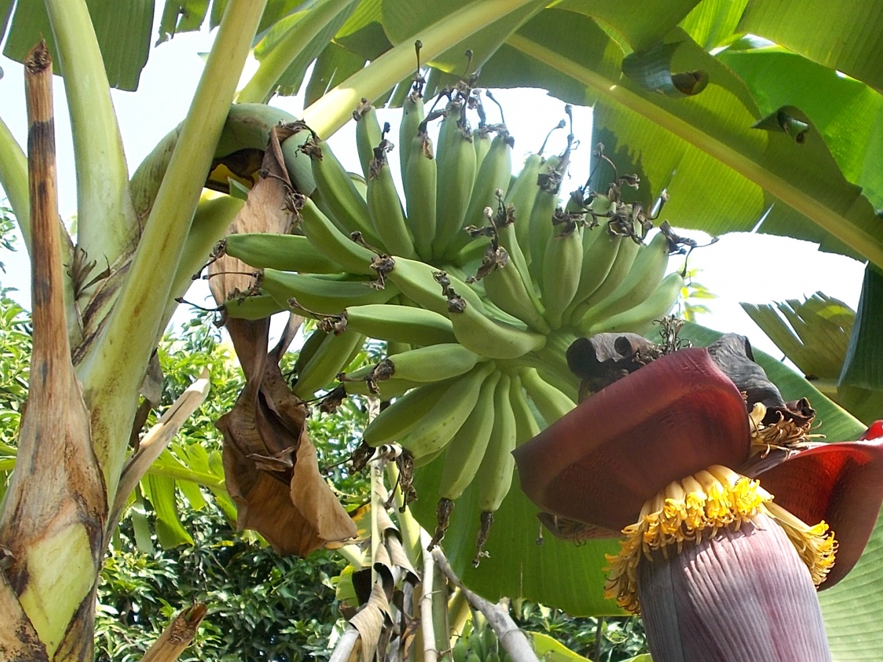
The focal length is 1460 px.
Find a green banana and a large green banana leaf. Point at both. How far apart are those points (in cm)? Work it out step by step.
Green banana: pixel (452, 178), depth ≈ 124.9 cm
Large green banana leaf: pixel (863, 613), depth ≈ 139.5 cm
Gap across the image ≈ 53.9 cm
Depth gap = 139.5 - 124.9 = 14.6 cm
Straight-line distance = sqrt(gap across the image^2 + depth gap^2) = sqrt(53.9^2 + 14.6^2) = 55.8 cm
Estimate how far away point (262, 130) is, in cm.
121.8
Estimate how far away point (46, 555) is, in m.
1.033
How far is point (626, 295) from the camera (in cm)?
123.1
